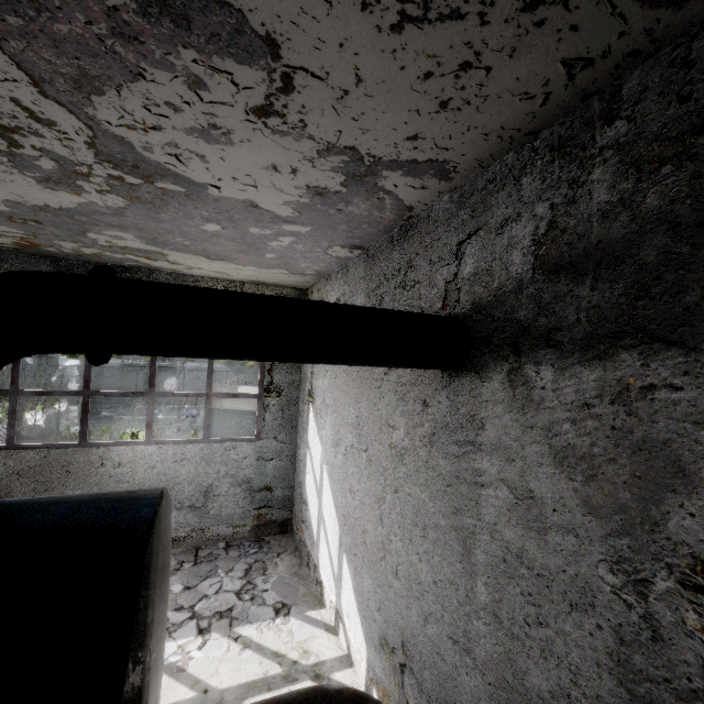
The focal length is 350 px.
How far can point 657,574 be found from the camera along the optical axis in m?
2.01

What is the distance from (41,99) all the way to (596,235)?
4.42 m

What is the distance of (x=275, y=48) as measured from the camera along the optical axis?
2273mm

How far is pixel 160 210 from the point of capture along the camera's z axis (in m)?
5.00

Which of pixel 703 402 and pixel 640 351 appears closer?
pixel 703 402

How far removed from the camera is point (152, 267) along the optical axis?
8.49m

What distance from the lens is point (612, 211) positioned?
2.36 m

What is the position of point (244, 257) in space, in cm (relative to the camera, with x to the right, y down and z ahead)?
(-219, -192, 720)

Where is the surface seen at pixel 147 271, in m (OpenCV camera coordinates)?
(-4.98, -1.97, 8.59)

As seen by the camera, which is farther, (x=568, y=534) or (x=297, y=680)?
(x=297, y=680)

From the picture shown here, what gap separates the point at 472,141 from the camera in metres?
3.10

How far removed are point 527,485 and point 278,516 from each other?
27.8ft

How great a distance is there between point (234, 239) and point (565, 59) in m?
5.10

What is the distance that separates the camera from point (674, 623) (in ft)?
6.32

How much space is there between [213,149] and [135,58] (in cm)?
102

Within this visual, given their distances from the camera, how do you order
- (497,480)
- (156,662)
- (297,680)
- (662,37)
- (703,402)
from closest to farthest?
1. (703,402)
2. (662,37)
3. (497,480)
4. (156,662)
5. (297,680)

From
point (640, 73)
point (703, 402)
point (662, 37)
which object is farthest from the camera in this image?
point (640, 73)

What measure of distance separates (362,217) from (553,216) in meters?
2.65

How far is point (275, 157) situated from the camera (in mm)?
3518

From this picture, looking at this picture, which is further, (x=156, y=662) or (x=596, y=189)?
(x=156, y=662)

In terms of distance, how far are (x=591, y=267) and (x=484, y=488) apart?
208 cm

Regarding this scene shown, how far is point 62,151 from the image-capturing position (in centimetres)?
361

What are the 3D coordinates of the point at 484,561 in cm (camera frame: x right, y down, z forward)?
(121, 192, 322)
